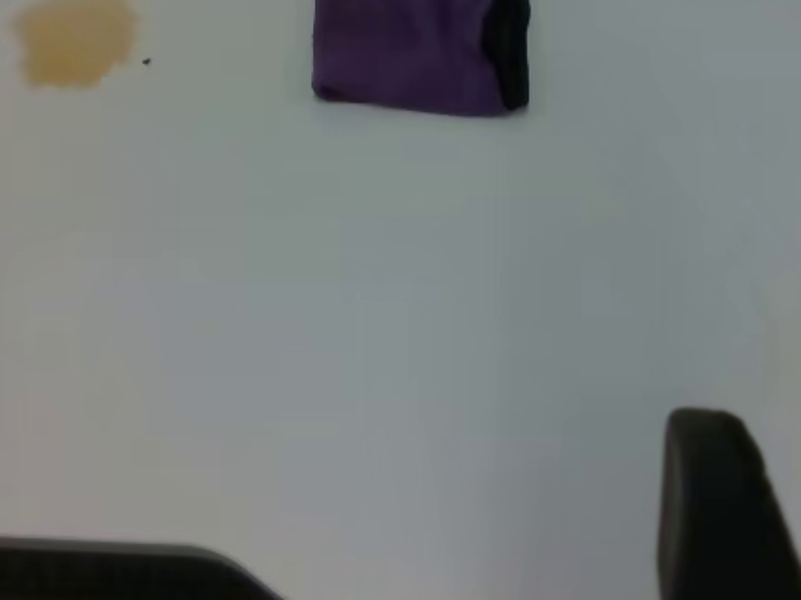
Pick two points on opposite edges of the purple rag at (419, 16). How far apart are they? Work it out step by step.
Actual size ≈ 11.3 cm
Opposite edges: (316, 13), (528, 21)
Size in pixels = √((528 - 316)² + (21 - 13)²) = 212 px
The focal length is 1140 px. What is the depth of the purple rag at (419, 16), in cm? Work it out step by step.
Depth = focal length · actual size / size in pixels = 1140 · 11.3 / 212 = 60.8 cm
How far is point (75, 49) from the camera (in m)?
0.600
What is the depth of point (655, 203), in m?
0.559
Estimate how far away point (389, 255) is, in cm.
54.2
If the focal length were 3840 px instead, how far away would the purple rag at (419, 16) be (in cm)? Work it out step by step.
Depth = focal length · actual size / size in pixels = 3840 · 11.3 / 212 = 204.7 cm
